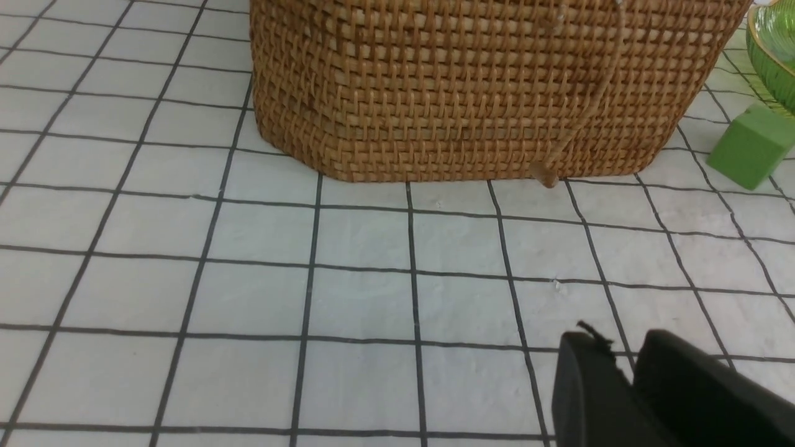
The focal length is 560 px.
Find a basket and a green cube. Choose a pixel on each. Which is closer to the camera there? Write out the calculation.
Basket: at (472, 94), depth ≈ 28.1 cm
Green cube: at (751, 146), depth ≈ 34.7 cm
Comparison: 28.1 < 34.7
Closer: basket
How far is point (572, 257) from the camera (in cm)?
29.5
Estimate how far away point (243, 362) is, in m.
0.227
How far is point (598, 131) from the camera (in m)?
0.317
